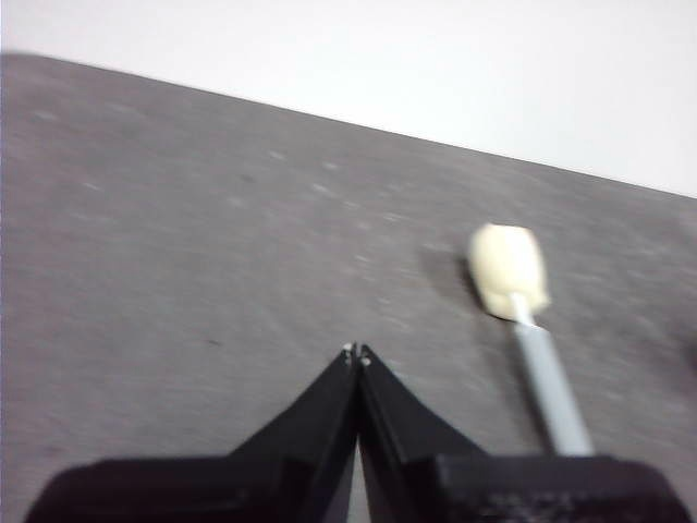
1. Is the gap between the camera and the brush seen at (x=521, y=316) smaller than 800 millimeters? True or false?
True.
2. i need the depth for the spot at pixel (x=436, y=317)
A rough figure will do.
The estimated depth of the spot at pixel (x=436, y=317) from the camera is 383 millimeters.
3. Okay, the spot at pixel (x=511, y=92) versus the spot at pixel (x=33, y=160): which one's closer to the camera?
From the camera's viewpoint, the closer of the spot at pixel (x=511, y=92) and the spot at pixel (x=33, y=160) is the spot at pixel (x=33, y=160).
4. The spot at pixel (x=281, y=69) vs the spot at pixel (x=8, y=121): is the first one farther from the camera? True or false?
True.
